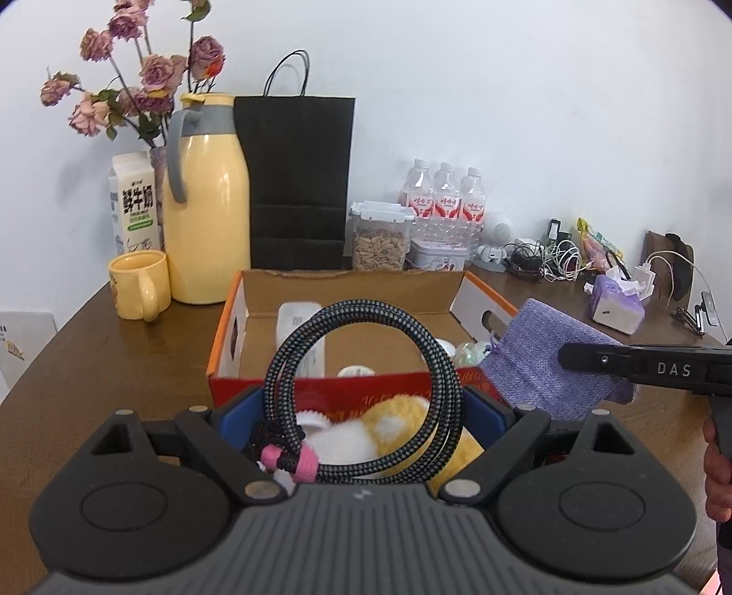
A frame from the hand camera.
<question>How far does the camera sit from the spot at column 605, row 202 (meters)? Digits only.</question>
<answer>0.815</answer>
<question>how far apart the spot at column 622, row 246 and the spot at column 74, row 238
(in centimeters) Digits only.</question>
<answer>160.8</answer>
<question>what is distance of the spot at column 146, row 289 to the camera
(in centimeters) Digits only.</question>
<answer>37.8</answer>
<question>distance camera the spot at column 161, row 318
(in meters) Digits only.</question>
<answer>0.431</answer>
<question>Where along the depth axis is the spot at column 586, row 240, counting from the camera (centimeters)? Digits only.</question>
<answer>79.0</answer>
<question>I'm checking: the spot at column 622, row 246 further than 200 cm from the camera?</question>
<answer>No.</answer>
